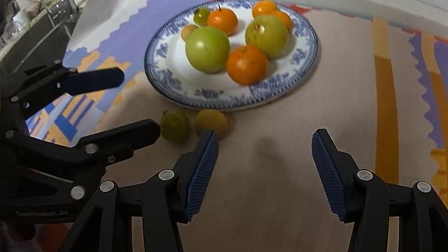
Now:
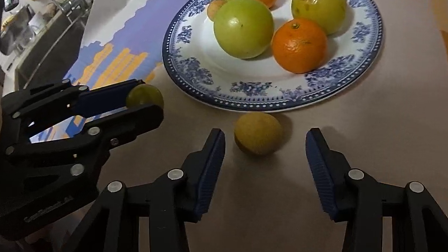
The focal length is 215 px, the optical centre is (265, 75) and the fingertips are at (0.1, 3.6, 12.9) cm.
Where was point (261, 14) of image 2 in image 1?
[221, 40]
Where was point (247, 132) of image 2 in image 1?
[203, 122]
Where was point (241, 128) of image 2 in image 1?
[199, 120]
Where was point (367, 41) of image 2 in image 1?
[301, 64]
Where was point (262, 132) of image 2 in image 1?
[213, 123]
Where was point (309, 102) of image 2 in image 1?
[249, 105]
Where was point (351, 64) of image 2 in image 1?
[284, 80]
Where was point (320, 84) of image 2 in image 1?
[259, 93]
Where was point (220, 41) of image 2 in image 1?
[189, 58]
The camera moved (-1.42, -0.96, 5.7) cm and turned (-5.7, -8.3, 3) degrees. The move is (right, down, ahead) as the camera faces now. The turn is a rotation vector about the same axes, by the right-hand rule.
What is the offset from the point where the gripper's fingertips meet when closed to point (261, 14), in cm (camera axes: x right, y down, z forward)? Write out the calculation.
Same point in image 1: (221, 40)
Lens distortion: too large to triangulate
Depth by eye ≈ 15.9 cm
Right of the camera = (x − centre x) × depth ÷ focal length = (261 − 265) × 15.9 ÷ 215 = -0.3 cm
Down from the camera = (y − centre y) × depth ÷ focal length = (14 − 75) × 15.9 ÷ 215 = -4.5 cm
Offset = (right, down, depth) − fingertips = (-0.3, -4.5, 15.9) − (0.1, 3.6, 12.9) = (-0.4, -8.1, 3.0) cm
Would closing now pinch that exact spot? no
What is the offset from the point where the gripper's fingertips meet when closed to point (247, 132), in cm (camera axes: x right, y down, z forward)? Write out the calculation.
Same point in image 1: (203, 122)
Lens distortion: small
With the camera's turn undone = (203, 122) rotated by (5.7, 8.3, -3) degrees = (238, 101)
Shift in y = 101 − 132 = -31 px
Pixels from centre = 101 − 75 = 26 px
Depth = (focal length × move down − pixels from centre × move ahead) ÷ shift = (215 × (-0.96) − 26 × 5.7) ÷ (-31) = (-206.4 − 148.2) ÷ (-31) = -354.6 ÷ (-31) = 11.4 cm
Right of the camera = (x − centre x) × depth ÷ focal length = (247 − 265) × 11.4 ÷ 215 = -1.0 cm
Down from the camera = (y − centre y) × depth ÷ focal length = (132 − 75) × 11.4 ÷ 215 = 3.0 cm
Offset = (right, down, depth) − fingertips = (-1.0, 3.0, 11.4) − (0.1, 3.6, 12.9) = (-1.1, -0.6, -1.5) cm
Would closing now pinch that exact spot? yes
